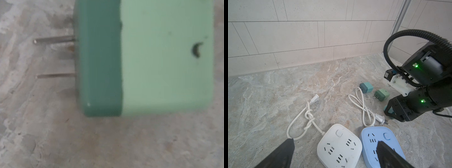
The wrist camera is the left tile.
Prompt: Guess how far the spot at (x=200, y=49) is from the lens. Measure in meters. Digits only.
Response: 0.078

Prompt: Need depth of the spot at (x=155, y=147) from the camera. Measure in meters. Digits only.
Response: 0.102

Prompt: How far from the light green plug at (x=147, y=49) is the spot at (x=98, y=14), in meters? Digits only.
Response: 0.019

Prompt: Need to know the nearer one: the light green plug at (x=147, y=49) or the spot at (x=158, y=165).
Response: light green plug at (x=147, y=49)

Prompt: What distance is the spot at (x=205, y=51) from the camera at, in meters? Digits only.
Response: 0.079

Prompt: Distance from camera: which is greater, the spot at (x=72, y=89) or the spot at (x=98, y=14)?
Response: spot at (x=72, y=89)

